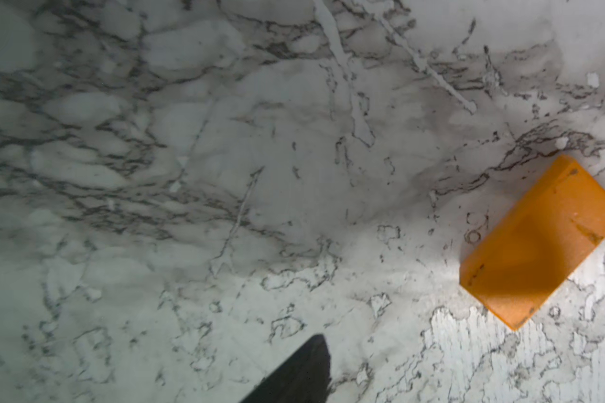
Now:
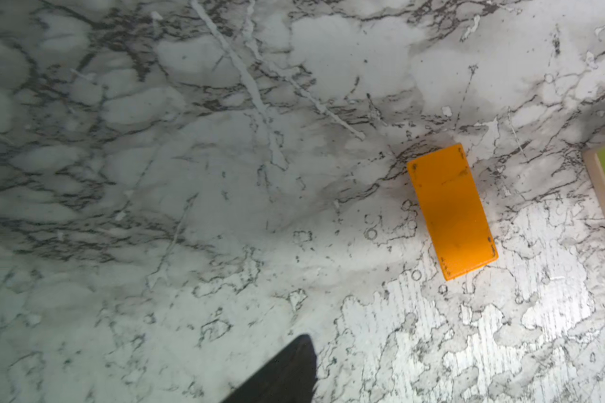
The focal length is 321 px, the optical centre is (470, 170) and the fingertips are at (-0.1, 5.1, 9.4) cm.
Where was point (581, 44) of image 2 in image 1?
out of view
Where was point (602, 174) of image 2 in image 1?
out of view
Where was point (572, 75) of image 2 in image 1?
out of view
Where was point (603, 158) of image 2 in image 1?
out of view
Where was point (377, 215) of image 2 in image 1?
[482, 215]
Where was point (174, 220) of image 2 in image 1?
[236, 198]
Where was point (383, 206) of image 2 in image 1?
[492, 204]
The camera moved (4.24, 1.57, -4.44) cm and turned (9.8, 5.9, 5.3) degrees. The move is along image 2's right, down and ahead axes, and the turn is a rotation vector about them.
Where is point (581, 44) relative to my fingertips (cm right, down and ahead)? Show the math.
In image 1: out of view, so can't triangulate
Estimated depth ≈ 18.0 cm
Right of the camera ≈ 6.2 cm
Down from the camera ≈ -6.6 cm
From the fingertips = (right, down, depth) − fingertips = (6.2, -6.6, 18.0) − (-0.1, 5.1, 9.4) = (6.3, -11.7, 8.6) cm
Between the fingers? no
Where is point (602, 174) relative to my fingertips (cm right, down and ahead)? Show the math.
In image 1: out of view, so can't triangulate
Estimated depth ≈ 16.8 cm
Right of the camera = (x − centre x) × depth / focal length = (602 − 470) × 16.8 / 321 = 6.9 cm
Down from the camera = (y − centre y) × depth / focal length = (174 − 170) × 16.8 / 321 = 0.2 cm
From the fingertips = (right, down, depth) − fingertips = (6.9, 0.2, 16.8) − (-0.1, 5.1, 9.4) = (7.0, -4.9, 7.4) cm
Between the fingers? no
